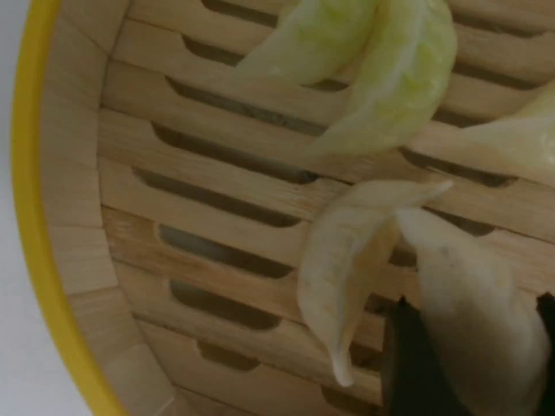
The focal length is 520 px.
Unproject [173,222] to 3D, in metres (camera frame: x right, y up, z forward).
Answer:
(-0.031, -0.004, 0.154)

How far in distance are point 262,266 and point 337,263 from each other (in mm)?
26

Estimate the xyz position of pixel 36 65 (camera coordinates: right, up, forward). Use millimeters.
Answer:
(-58, 34, 126)

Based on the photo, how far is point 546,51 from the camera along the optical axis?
144 mm

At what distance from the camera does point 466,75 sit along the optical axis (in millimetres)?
145

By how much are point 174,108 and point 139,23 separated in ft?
0.091

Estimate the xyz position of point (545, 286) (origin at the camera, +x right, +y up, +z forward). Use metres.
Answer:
(0.071, -0.021, 0.141)

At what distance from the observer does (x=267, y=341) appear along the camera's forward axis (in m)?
0.148

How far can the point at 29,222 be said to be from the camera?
122 millimetres

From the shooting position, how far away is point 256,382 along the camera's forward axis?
0.147 metres

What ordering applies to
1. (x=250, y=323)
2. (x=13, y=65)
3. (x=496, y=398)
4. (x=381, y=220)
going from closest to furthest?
(x=496, y=398) < (x=381, y=220) < (x=250, y=323) < (x=13, y=65)

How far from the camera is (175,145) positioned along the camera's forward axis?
0.509 ft

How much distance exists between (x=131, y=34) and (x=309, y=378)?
0.370ft

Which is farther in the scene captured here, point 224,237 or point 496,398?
point 224,237

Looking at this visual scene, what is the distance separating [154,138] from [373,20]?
70 millimetres

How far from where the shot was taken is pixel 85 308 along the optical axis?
0.416 ft

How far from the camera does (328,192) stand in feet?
0.487

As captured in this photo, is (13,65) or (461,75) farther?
(13,65)

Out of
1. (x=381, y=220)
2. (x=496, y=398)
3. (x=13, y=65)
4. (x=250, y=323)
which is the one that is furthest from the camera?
(x=13, y=65)

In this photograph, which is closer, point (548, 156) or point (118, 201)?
point (548, 156)

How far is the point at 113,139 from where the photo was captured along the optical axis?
156 mm

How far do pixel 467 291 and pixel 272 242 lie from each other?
6.0cm

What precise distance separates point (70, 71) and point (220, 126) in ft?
0.140
